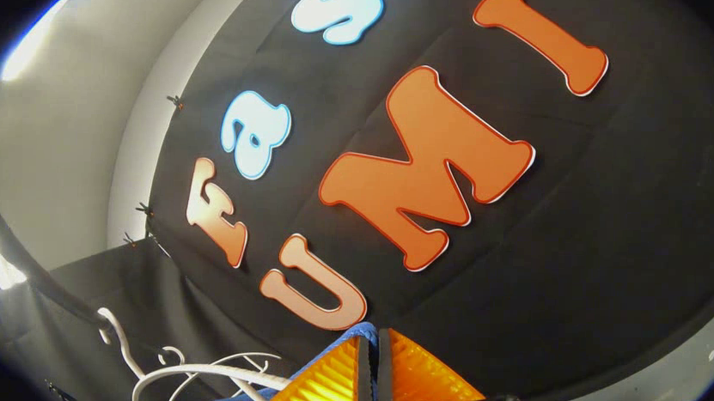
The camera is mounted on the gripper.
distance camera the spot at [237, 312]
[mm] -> It's about 812 mm away.
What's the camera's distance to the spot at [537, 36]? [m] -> The spot at [537, 36] sits about 0.349 m away.
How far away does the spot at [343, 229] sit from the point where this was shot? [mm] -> Roughly 614 mm.
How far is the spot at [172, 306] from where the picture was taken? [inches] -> 28.1 in or so.
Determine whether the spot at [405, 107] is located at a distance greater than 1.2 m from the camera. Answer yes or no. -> no
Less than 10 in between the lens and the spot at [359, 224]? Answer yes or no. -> no
